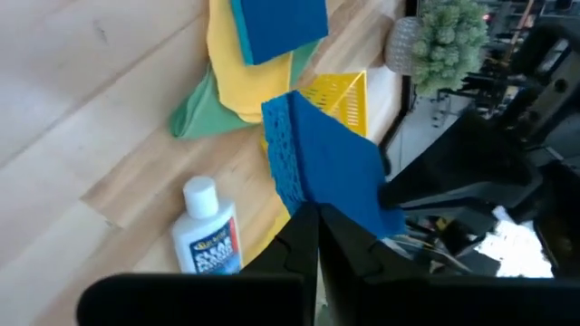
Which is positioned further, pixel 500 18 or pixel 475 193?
pixel 500 18

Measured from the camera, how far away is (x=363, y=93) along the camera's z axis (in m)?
0.365

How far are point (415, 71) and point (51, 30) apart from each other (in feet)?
1.498

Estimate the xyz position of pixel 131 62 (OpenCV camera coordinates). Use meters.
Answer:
(-0.102, -0.065, 0.189)

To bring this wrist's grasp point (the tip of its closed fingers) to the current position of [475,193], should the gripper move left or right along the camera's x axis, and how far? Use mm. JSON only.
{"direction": "right", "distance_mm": 99}

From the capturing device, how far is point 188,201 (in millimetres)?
246

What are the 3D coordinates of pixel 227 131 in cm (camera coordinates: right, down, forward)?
(-5.7, -2.9, 26.6)

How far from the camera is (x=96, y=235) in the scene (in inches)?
8.22

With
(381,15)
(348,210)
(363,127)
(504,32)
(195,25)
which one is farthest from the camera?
(504,32)

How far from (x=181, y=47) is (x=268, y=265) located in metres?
0.198

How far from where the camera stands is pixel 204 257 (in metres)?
0.266

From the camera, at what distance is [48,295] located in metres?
0.196

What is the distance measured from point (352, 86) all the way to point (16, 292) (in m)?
0.350

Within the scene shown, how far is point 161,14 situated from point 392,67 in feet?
1.381

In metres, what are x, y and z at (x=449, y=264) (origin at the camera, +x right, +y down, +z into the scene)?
(1.568, 0.985, 2.884)

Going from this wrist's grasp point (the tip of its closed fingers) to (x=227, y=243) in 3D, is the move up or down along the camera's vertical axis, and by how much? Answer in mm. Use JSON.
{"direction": "down", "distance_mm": 56}

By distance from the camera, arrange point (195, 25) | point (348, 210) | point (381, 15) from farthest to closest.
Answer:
point (381, 15)
point (195, 25)
point (348, 210)

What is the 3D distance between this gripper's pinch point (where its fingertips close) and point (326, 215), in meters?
0.018

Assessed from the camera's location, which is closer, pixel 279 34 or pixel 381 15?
pixel 279 34

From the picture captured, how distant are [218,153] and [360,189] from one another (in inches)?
6.40

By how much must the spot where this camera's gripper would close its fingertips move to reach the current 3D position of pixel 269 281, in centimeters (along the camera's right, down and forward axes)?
(-1.3, -0.5, -7.4)

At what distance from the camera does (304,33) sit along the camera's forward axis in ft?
0.908

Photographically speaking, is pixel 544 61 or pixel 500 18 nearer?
pixel 544 61

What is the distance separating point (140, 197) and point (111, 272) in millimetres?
63

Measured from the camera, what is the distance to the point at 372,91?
1.748ft

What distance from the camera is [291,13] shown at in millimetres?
259

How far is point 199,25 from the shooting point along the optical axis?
218 millimetres
